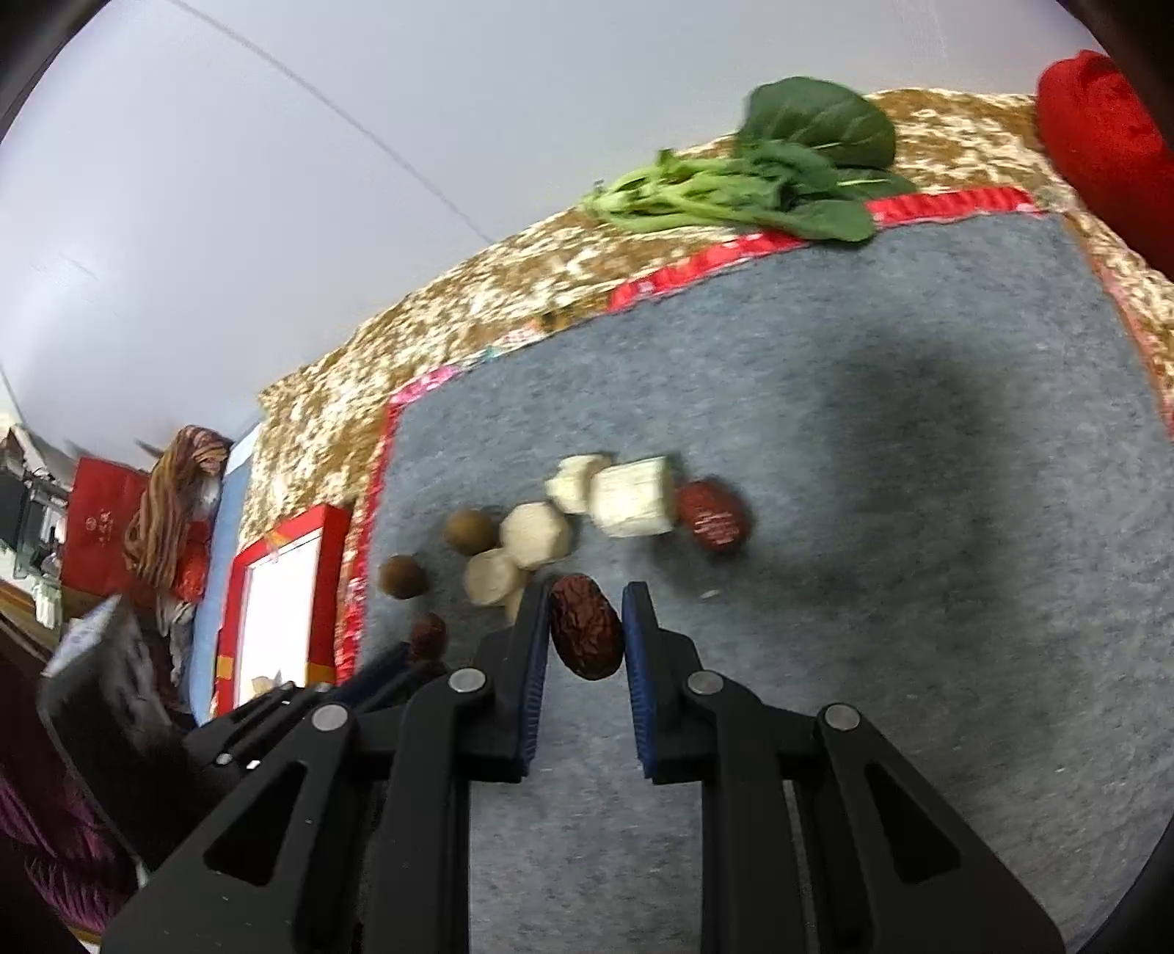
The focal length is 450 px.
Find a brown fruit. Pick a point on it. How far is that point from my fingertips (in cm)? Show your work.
Where the fingertips would meet: at (587, 610), depth ≈ 12.9 cm
Brown fruit: at (585, 624), depth ≈ 10.7 cm
Forward = object depth - fingertip depth = 10.7 - 12.9 = -2.2 cm
Right of the fingertips ≈ -0.1 cm
Down from the fingertips ≈ -0.3 cm
Straight-line distance = √(forward² + right² + down²) = √((-2.2)² + (-0.1)² + (-0.3)²) = 2.2 cm
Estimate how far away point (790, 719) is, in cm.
6.9
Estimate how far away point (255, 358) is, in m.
0.439
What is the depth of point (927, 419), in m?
0.118
